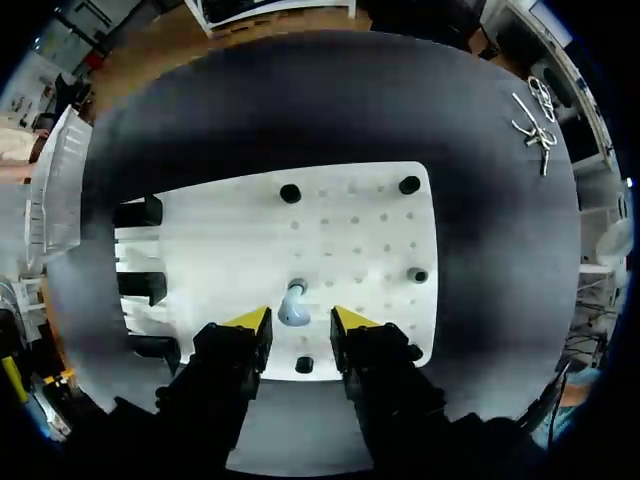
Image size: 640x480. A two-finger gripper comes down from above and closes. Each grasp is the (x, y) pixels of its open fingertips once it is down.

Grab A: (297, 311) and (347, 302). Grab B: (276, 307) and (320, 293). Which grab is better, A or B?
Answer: B

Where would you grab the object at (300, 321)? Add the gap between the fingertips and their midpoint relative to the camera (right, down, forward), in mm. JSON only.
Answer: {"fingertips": [[271, 309], [323, 288]], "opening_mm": 37, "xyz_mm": [-7, 42, 129]}

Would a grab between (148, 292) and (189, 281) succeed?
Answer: Yes

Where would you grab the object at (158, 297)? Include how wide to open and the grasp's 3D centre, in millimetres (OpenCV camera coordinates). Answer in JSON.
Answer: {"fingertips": [[141, 276], [198, 299]], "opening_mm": 68, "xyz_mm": [-113, 44, 138]}

